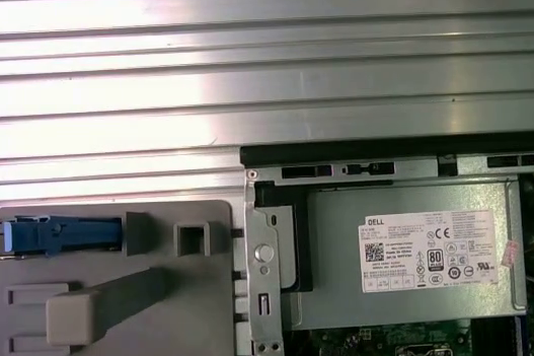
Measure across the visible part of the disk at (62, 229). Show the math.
Actual span: about 2.3 cm
Opposite edges: (62, 216), (62, 252)
Apparent span = 252 - 216 = 36 px
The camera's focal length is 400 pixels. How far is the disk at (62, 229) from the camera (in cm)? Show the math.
Distance from the camera = focal length * actual span / apparent span = 400 * 2.3 / 36 = 25.6 cm
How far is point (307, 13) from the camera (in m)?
0.39
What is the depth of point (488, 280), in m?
0.23
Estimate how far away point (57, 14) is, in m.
0.38
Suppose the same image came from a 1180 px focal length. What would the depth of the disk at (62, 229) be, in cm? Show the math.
Distance from the camera = focal length * actual span / apparent span = 1180 * 2.3 / 36 = 75.4 cm
